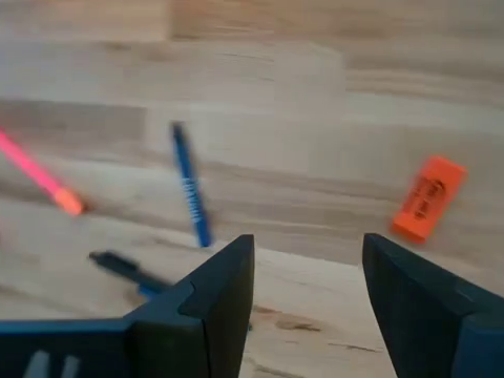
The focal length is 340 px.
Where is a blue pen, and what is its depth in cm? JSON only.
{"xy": [188, 180], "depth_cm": 23.5}
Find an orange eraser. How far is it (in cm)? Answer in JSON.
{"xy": [440, 177], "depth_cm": 18.5}
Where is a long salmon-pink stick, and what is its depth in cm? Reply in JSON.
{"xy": [67, 200], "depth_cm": 26.8}
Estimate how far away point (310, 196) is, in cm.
21.3
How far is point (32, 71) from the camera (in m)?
0.266
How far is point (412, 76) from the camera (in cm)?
18.2
